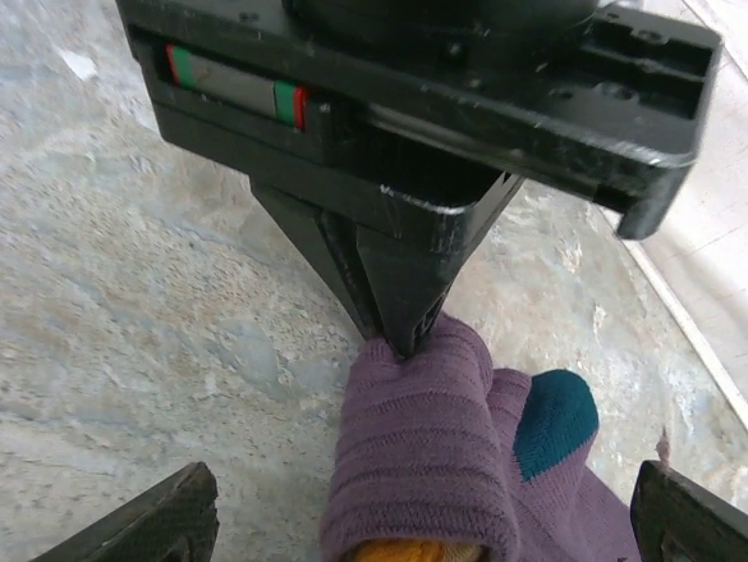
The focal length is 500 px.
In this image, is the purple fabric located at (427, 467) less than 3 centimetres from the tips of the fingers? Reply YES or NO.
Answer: YES
